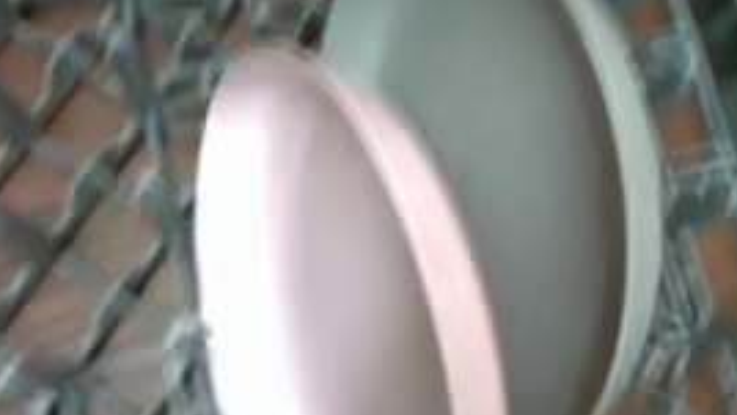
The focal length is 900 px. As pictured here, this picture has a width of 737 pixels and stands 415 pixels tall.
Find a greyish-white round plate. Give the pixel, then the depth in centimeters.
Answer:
(540,103), 25.5 centimeters

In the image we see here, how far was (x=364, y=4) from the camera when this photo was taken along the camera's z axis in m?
0.325

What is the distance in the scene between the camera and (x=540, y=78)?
252mm

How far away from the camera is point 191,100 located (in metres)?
0.394

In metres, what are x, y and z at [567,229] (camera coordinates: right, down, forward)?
(0.058, 0.006, 0.253)

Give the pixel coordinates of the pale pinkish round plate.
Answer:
(336,322)

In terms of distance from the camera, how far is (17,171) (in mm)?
391

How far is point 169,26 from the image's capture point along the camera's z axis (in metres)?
0.400

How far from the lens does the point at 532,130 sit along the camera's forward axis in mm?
263

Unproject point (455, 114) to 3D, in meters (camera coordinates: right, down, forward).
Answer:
(0.030, -0.032, 0.300)

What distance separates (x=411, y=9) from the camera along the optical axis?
1.010ft

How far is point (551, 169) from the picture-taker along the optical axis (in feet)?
0.841

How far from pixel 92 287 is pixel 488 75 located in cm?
19.3
